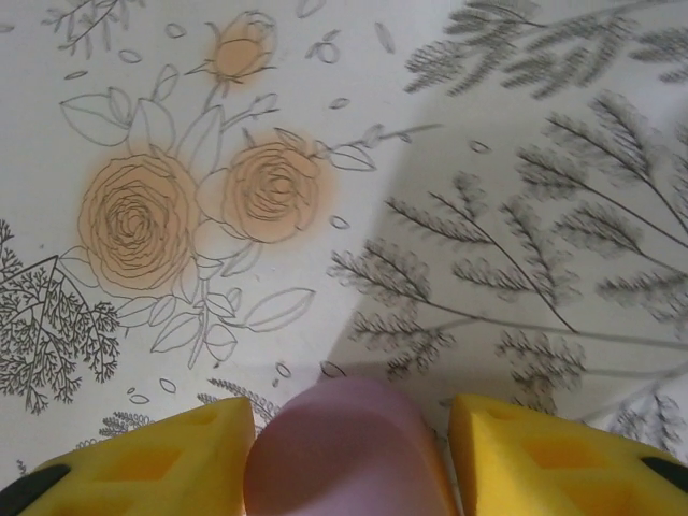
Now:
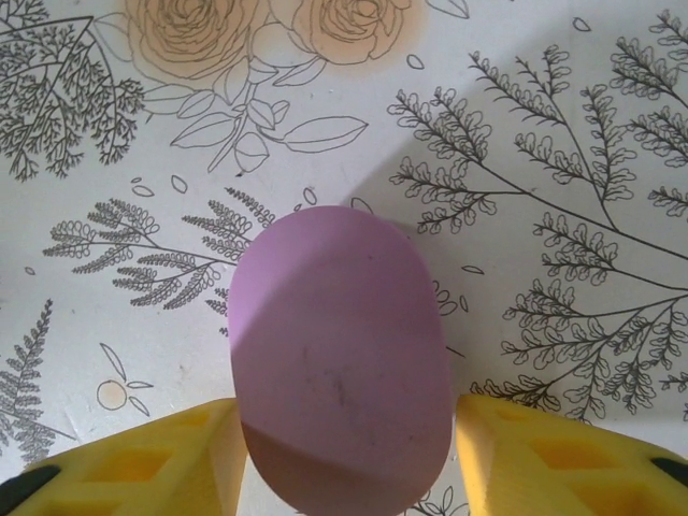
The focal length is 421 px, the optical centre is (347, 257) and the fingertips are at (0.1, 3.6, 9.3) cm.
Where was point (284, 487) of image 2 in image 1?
out of view
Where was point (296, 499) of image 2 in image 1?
out of view
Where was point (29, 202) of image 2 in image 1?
[48, 432]
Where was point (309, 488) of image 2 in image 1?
out of view
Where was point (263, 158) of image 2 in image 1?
[233, 345]
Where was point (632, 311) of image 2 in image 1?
[616, 405]
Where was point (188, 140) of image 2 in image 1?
[164, 344]
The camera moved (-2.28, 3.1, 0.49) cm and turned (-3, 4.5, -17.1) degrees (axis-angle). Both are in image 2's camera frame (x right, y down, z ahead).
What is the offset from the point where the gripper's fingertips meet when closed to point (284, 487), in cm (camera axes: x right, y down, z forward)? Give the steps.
In image 1: out of view, so can't triangulate
Depth by eye: about 8.4 cm
Right of the camera = (x - centre x) * depth / focal length = (284 - 347) * 8.4 / 421 = -1.3 cm
Down from the camera = (y - centre y) * depth / focal length = (487 - 257) * 8.4 / 421 = 4.6 cm
From the fingertips = (right, down, depth) - fingertips = (-1.3, 4.6, 8.4) - (0.1, 3.6, 9.3) = (-1.4, 1.0, -0.9) cm
Would the fingertips close on that exact spot? yes
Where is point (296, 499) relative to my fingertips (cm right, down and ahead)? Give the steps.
In image 1: out of view, so can't triangulate
Depth by eye: about 8.4 cm
Right of the camera = (x - centre x) * depth / focal length = (296 - 347) * 8.4 / 421 = -1.0 cm
Down from the camera = (y - centre y) * depth / focal length = (499 - 257) * 8.4 / 421 = 4.8 cm
From the fingertips = (right, down, depth) - fingertips = (-1.0, 4.8, 8.4) - (0.1, 3.6, 9.3) = (-1.1, 1.2, -0.9) cm
Would the fingertips close on that exact spot? yes
